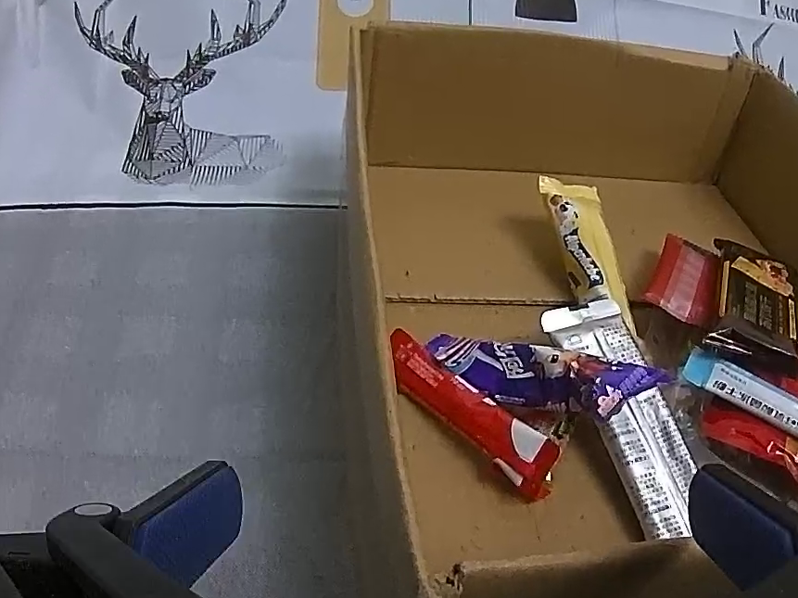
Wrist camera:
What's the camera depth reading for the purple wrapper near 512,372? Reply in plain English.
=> Around 288 millimeters.
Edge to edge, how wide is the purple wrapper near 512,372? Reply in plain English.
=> Around 27 millimeters, I'd say.
